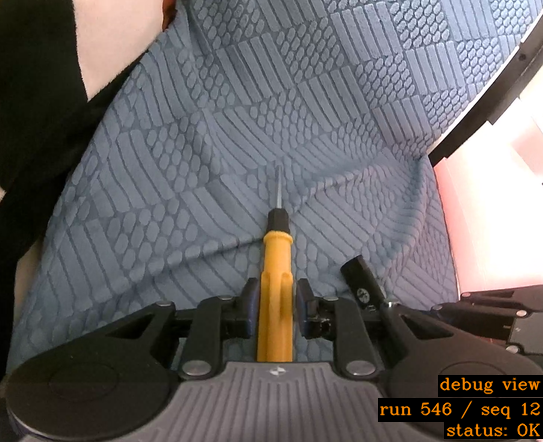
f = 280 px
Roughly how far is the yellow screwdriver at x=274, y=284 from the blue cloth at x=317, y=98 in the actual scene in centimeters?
21.6 centimeters
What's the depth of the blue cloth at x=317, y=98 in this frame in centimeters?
Close to 27.9 centimeters.
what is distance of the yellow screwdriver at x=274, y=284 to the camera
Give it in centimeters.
Depth: 15.3 centimeters.
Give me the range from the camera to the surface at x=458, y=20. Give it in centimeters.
About 18.5 centimeters.
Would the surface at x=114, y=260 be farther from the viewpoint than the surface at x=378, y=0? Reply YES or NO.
NO
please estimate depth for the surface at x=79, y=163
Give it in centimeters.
15.5 centimeters or so.
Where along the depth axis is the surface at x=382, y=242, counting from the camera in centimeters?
I'd estimate 23.9 centimeters.
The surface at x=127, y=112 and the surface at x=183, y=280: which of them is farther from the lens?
The surface at x=127, y=112.
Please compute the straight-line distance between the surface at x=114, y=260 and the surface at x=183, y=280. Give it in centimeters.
Roughly 4.4 centimeters in a straight line.
